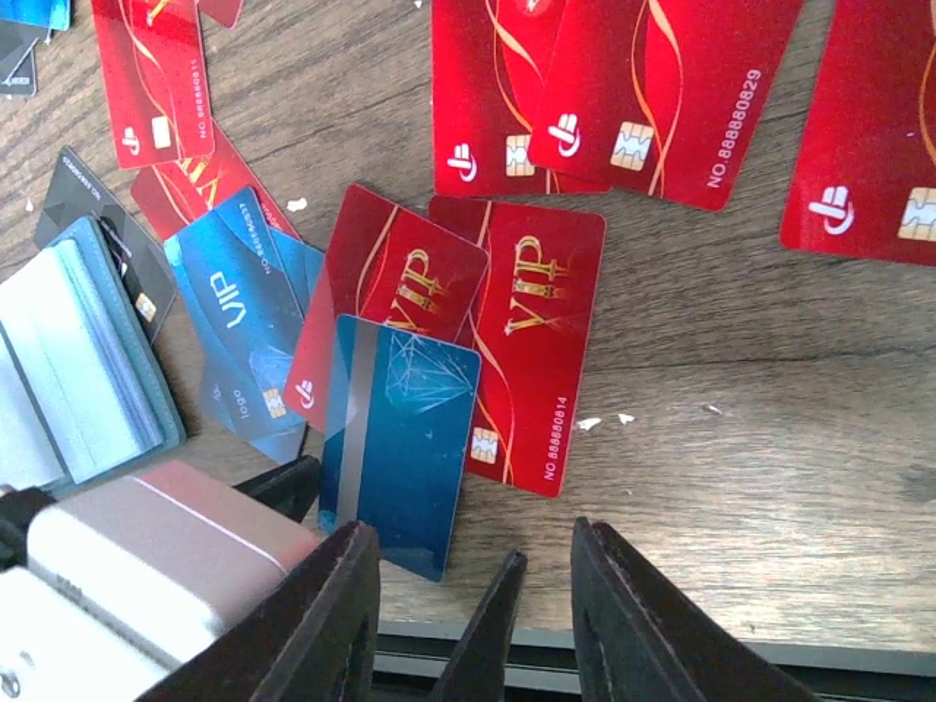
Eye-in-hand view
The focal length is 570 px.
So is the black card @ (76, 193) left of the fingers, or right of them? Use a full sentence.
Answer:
From the hand's current position, the black card @ (76, 193) is to the left.
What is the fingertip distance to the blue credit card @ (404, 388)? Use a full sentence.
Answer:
The separation between the fingertips and the blue credit card @ (404, 388) measures 9.8 cm.
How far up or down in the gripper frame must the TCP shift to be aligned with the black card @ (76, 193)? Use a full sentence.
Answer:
The vertical component of the black card @ (76, 193)'s offset from the gripper axis, in the wrist image, is 3.0 cm up.
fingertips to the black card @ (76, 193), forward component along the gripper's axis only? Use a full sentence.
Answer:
The approach depth from the fingertips to the black card @ (76, 193) is about 17.7 cm.
